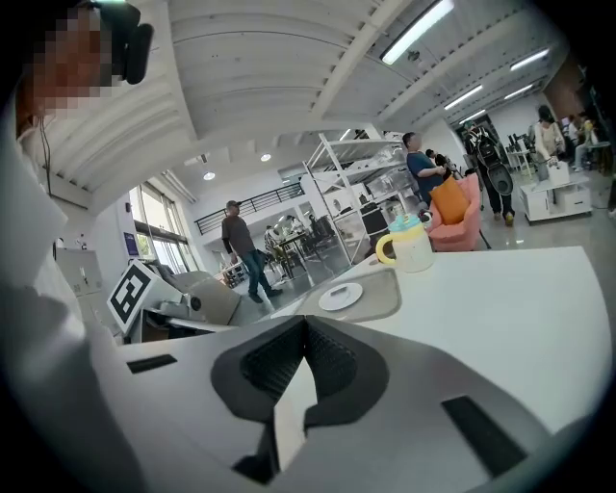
<question>The surface at (192,151) is how far from the camera? Use mm.</question>
<answer>1311 mm</answer>
<question>How distant is the plate seen at (341,297) from the surface at (255,326)? Use mm.</question>
<answer>420 mm</answer>
<question>please estimate depth for the surface at (353,230)
Use mm.</question>
<answer>1922 mm</answer>
<question>How far does the plate seen at (341,297) lie from the point of view of this shot? Use mm.</question>
<answer>454 mm</answer>
<question>Give me the range from the camera to the surface at (361,117). Use mm.</question>
<answer>2471 mm</answer>
<question>Could you check which is nearer to the camera, the surface at (255,326) or the surface at (325,300)?</question>
<answer>the surface at (255,326)</answer>
<question>is the camera less than 700 mm away from the surface at (375,318)</question>
<answer>yep</answer>
